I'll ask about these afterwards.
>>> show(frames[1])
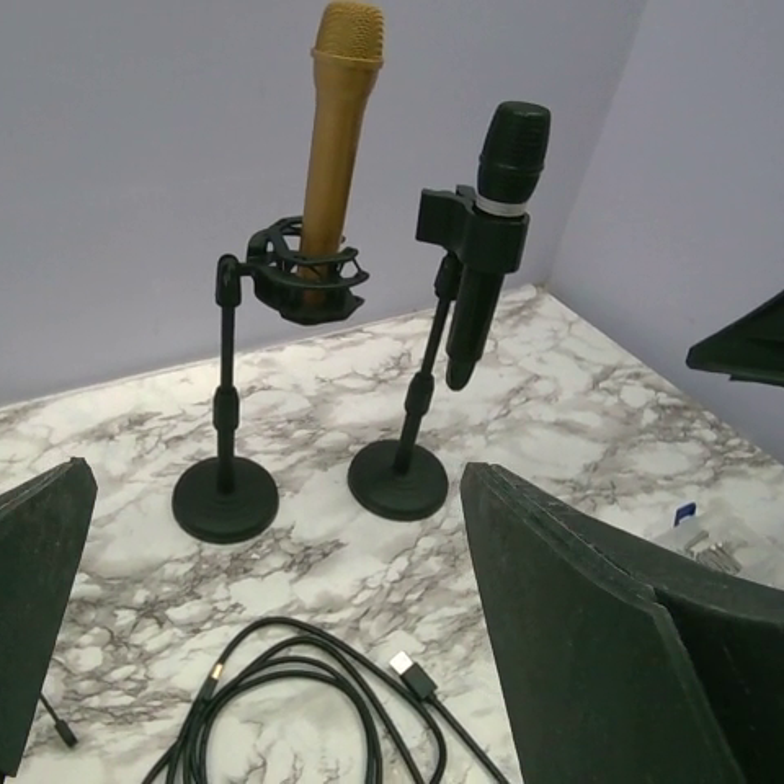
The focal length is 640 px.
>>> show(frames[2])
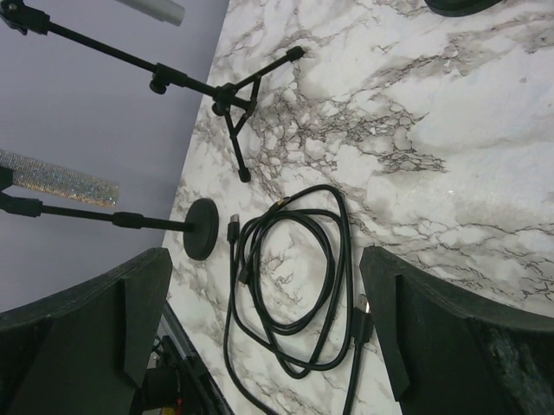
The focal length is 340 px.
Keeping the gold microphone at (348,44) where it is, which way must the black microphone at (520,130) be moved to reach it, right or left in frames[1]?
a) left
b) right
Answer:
a)
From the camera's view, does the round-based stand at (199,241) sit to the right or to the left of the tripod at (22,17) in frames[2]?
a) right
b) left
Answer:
a)
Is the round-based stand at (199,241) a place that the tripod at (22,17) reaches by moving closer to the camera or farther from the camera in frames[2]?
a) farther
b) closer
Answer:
a)
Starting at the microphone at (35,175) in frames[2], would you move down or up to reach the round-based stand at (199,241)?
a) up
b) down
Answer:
b)
